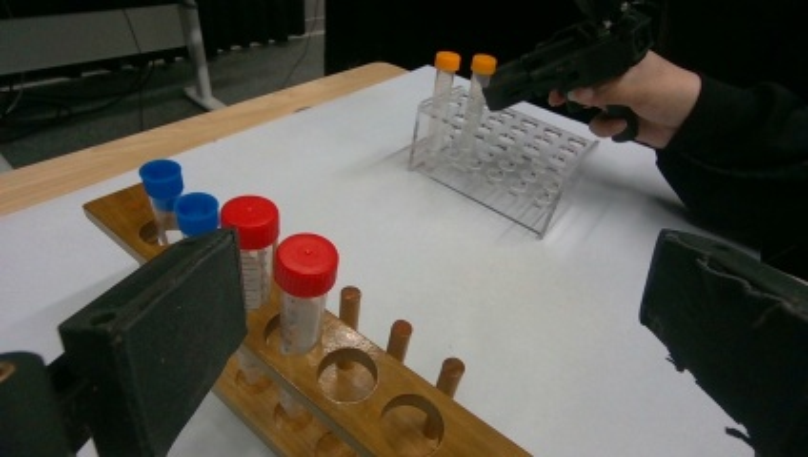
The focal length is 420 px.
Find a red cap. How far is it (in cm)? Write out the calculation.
Location: (307, 256)
Edges: (305, 233), (305, 296)
Apparent span = 296 - 233 = 63 px
Real span ≈ 2.2 cm
Depth = focal length · real span / apparent span = 420 · 2.2 / 63 = 14.7 cm
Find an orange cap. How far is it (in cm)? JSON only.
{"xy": [446, 59], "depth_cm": 36.0}
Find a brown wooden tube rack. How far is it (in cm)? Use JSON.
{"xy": [372, 404], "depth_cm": 14.8}
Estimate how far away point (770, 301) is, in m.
0.061
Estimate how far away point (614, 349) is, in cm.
28.9
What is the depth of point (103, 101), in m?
1.683
